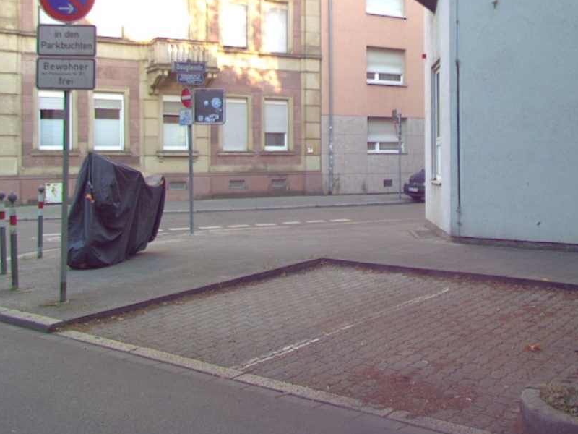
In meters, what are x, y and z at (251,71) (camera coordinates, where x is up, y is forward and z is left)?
(5.10, 25.61, 1.31)

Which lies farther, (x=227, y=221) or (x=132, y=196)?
(x=227, y=221)

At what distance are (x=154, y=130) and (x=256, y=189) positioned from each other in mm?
4301

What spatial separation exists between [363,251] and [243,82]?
16054 mm

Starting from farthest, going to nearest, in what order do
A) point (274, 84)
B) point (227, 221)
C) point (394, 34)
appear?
point (394, 34) → point (274, 84) → point (227, 221)

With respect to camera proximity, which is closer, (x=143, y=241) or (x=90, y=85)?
(x=90, y=85)

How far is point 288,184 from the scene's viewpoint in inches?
1045

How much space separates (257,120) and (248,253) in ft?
50.5

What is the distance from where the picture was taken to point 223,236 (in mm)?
13889

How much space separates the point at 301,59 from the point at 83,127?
27.5ft

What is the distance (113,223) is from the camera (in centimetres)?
1003

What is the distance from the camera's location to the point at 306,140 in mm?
26696

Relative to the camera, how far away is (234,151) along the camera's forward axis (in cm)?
2566

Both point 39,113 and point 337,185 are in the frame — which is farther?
point 337,185

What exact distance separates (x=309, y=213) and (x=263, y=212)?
2.44m

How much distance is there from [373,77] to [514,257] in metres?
19.7

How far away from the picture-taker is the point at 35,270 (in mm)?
9882

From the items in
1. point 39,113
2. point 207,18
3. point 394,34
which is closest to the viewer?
point 39,113

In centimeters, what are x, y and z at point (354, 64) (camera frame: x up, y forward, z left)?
(578, 2765, -257)

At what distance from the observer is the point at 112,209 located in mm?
9909

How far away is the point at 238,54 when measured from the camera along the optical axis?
25.3 meters

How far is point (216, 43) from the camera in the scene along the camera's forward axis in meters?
24.8

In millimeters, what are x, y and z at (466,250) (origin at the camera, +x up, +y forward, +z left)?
(-463, 10424, -2568)
